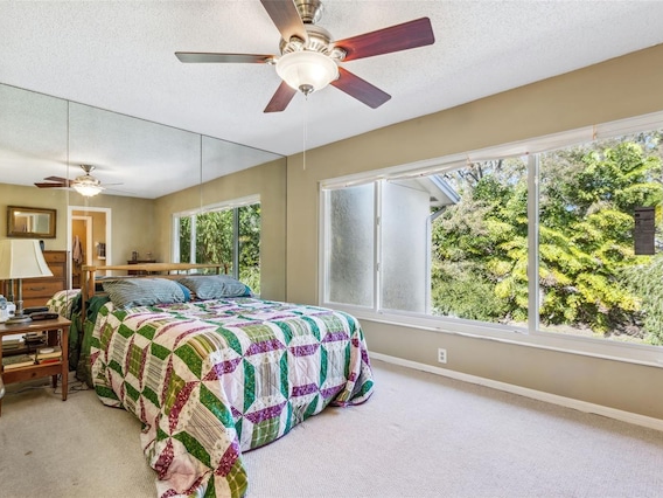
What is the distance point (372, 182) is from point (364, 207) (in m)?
0.30

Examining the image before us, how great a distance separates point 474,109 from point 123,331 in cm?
334

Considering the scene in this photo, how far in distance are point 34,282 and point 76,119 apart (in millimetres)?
1462

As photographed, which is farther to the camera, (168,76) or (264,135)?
(264,135)

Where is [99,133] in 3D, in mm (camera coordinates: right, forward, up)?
(-2148, 3296, 1066)

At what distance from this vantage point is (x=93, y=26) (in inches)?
83.0

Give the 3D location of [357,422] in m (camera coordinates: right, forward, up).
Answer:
(0.18, 2.38, -1.16)

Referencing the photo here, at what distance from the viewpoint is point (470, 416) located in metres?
2.48

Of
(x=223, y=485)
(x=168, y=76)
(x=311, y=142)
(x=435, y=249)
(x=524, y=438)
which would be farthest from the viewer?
(x=311, y=142)

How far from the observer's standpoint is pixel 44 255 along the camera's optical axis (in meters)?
3.05

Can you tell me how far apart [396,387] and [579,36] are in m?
2.80

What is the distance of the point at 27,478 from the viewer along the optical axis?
177 centimetres

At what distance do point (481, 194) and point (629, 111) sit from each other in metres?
1.14

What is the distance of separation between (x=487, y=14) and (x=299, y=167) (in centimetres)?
309

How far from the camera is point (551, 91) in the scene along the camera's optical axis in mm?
2744

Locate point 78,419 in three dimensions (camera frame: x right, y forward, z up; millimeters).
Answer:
(-1688, 2375, -1134)

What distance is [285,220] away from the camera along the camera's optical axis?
4.91 metres

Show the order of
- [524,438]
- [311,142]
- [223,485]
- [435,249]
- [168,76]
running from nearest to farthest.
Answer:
1. [223,485]
2. [524,438]
3. [168,76]
4. [435,249]
5. [311,142]

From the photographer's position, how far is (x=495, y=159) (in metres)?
3.06

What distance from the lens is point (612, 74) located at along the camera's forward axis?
2489 millimetres

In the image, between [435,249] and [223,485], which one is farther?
[435,249]

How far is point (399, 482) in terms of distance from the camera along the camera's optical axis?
5.84 ft

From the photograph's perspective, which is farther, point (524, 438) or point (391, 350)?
point (391, 350)
